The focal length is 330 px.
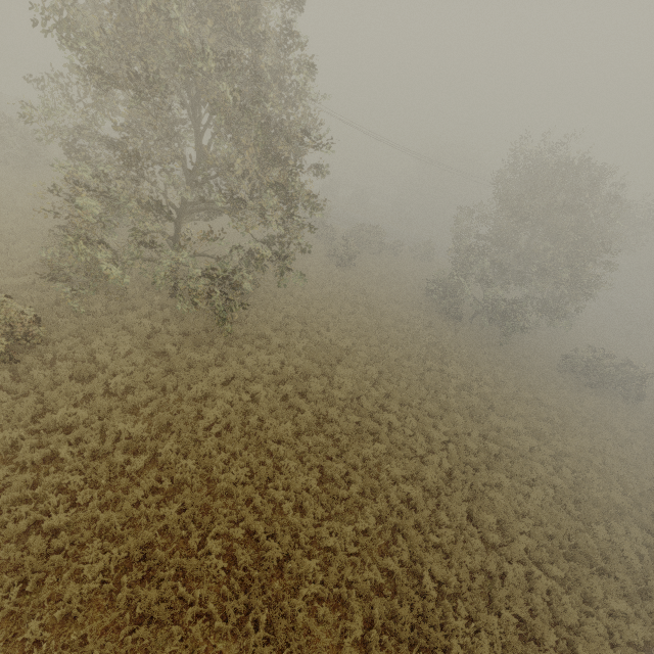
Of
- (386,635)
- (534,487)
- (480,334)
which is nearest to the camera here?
(386,635)

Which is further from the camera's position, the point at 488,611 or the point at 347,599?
the point at 488,611

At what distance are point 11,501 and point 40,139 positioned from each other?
42.9ft

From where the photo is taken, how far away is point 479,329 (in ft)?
96.2

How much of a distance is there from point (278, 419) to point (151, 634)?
23.6 feet

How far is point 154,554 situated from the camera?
8281 mm

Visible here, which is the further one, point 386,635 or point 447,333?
point 447,333

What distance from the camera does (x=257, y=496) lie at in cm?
1020

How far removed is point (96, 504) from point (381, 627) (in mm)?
8396

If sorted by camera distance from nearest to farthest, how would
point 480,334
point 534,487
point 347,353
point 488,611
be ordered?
point 488,611, point 534,487, point 347,353, point 480,334

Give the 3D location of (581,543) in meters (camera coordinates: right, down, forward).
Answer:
(10.32, 8.75, 13.23)

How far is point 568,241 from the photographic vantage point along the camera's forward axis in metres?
23.0

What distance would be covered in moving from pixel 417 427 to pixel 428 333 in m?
11.0

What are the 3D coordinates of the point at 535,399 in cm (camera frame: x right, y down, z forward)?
(1377, 475, 2155)

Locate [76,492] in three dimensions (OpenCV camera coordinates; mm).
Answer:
(-6845, 4503, 8922)

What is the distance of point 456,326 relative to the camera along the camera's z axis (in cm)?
2856

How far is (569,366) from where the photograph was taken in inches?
1085

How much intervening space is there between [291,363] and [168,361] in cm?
555

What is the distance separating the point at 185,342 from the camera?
1430cm

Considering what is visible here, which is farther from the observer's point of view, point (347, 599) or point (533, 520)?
point (533, 520)
